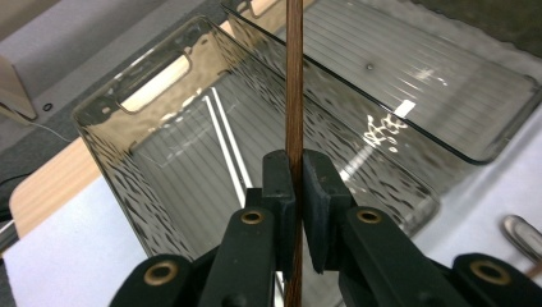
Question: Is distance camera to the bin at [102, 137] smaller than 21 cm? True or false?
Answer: false

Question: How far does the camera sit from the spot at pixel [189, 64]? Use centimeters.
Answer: about 29.7 cm

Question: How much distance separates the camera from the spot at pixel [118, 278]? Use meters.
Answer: about 0.254 m

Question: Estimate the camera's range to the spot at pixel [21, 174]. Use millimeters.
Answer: about 1229 mm

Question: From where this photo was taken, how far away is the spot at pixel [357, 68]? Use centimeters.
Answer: about 29.4 cm

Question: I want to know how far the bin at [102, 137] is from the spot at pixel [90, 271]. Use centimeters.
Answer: about 12.9 cm

